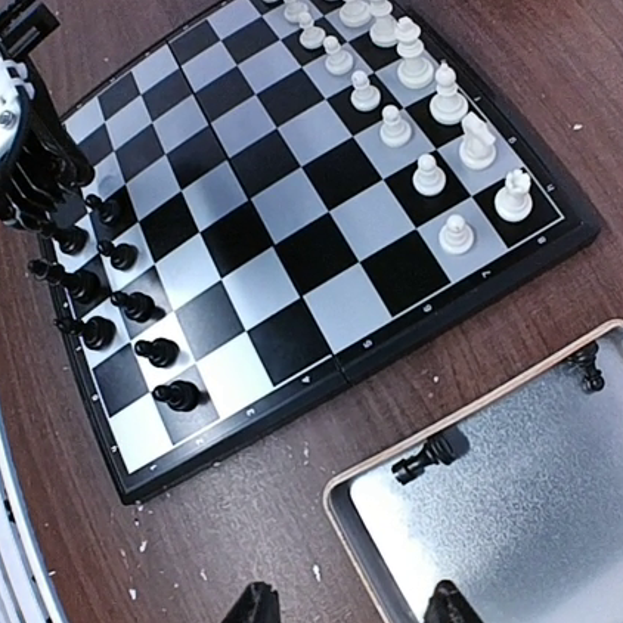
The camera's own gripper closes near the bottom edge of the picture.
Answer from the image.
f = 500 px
(1) what is distance of the metal tray @ <527, 473> to the camera
Use a full sentence.
Solution: The depth of the metal tray @ <527, 473> is 21.7 cm.
(2) Where does the metal tray @ <527, 473> sit, left or right, with respect to the gripper? Use a full sentence.
Solution: In the photo, the metal tray @ <527, 473> is found to the right of the gripper.
